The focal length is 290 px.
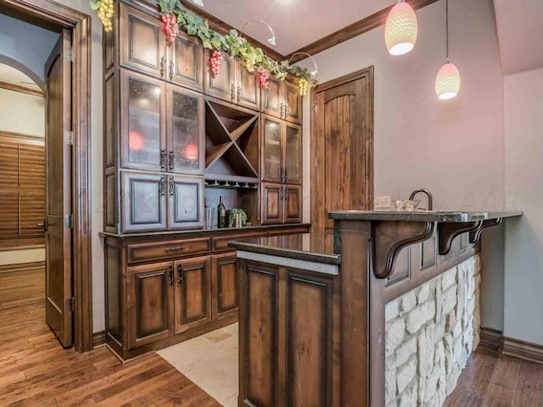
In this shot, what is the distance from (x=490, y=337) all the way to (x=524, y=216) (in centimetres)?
110

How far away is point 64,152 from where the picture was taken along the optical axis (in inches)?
93.9

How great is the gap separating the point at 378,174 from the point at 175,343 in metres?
2.64

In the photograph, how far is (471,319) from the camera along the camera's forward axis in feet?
7.67

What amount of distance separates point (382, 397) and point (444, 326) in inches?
36.0

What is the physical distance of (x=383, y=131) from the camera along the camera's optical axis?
3195 mm

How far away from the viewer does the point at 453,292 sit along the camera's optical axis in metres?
1.92

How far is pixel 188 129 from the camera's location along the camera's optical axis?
2.67 meters

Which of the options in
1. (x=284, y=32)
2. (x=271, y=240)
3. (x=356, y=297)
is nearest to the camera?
(x=356, y=297)

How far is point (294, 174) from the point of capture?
3.86 m

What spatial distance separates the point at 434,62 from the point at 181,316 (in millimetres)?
3365

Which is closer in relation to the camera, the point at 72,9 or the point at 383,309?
the point at 383,309

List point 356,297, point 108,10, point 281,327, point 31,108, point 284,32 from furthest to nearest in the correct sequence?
point 31,108
point 284,32
point 108,10
point 281,327
point 356,297

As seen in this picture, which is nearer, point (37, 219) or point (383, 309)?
point (383, 309)

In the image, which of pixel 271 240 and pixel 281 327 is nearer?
pixel 281 327

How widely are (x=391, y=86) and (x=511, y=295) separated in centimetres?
227

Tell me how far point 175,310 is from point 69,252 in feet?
3.26

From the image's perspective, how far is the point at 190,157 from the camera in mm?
2686

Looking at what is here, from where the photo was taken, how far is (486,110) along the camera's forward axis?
8.30ft

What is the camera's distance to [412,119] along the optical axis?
9.79 feet

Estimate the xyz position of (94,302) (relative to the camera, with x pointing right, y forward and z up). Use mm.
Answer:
(-1489, 2435, -831)

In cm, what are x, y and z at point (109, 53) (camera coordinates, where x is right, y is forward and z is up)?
(-132, 237, 123)

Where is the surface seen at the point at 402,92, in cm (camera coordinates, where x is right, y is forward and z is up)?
(139, 306, 118)
